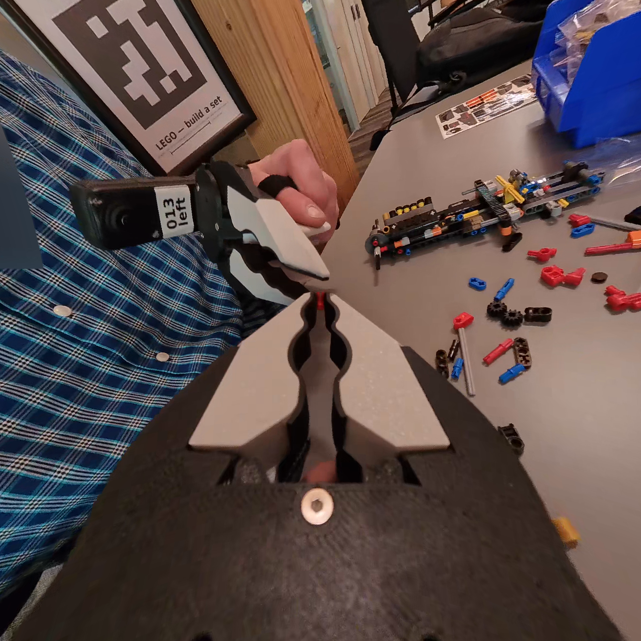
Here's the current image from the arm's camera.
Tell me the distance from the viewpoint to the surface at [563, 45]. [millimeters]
346 millimeters
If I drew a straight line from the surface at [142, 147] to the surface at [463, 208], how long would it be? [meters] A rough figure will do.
0.56 meters
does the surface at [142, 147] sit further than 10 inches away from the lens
Yes
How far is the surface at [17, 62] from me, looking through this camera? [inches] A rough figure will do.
10 inches
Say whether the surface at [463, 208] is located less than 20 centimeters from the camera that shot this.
No
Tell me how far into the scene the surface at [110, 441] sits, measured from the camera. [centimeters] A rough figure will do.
21 centimeters
